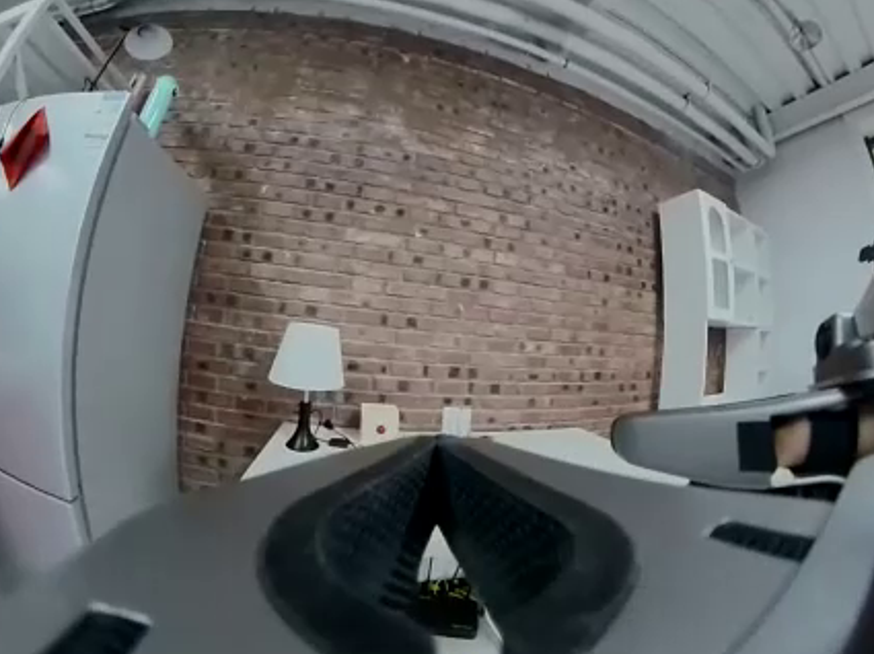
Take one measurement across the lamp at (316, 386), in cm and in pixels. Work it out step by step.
Real span ≈ 15.9 cm
Edge pixels: (278, 386), (342, 386)
Apparent span = 342 - 278 = 64 px
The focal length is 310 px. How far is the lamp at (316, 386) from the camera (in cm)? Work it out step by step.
Depth = focal length × real span / apparent span = 310 × 15.9 / 64 = 77.0 cm
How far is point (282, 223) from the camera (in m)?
0.98
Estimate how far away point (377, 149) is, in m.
1.08
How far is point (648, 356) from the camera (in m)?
1.33
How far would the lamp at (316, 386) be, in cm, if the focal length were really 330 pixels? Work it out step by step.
Depth = focal length × real span / apparent span = 330 × 15.9 / 64 = 82.0 cm
